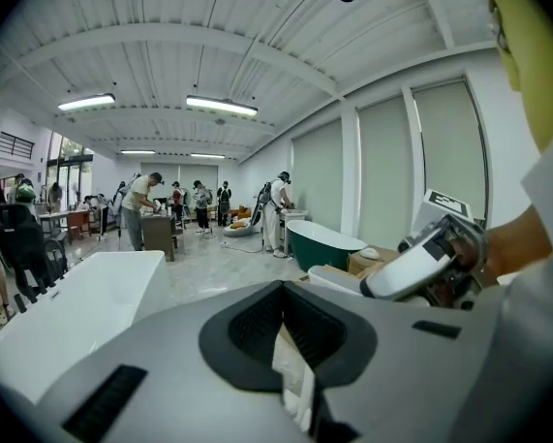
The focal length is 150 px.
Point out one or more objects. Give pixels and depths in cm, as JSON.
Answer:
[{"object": "green tub", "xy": [319, 244], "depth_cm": 177.4}]

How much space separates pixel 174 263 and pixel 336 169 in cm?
320.3

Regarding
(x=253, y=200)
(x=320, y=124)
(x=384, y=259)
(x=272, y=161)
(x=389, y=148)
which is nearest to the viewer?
(x=384, y=259)

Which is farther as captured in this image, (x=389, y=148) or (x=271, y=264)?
(x=271, y=264)

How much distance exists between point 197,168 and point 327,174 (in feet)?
13.713

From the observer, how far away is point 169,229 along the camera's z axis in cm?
204.2

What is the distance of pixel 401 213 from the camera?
1.594m

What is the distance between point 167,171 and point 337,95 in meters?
5.334

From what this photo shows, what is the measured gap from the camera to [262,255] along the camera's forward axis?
268.1 cm

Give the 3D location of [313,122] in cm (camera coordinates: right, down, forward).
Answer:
(75.2, -200.3, 254.1)

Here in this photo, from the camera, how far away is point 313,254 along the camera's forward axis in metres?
1.886

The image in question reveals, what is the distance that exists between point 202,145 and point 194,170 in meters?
0.864

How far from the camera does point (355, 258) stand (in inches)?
50.96

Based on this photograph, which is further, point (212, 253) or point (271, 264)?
point (212, 253)

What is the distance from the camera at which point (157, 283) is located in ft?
2.650

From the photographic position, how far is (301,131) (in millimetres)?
2868

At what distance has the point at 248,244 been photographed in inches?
128.05

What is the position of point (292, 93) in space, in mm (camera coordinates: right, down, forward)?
(286, -2219, 1997)
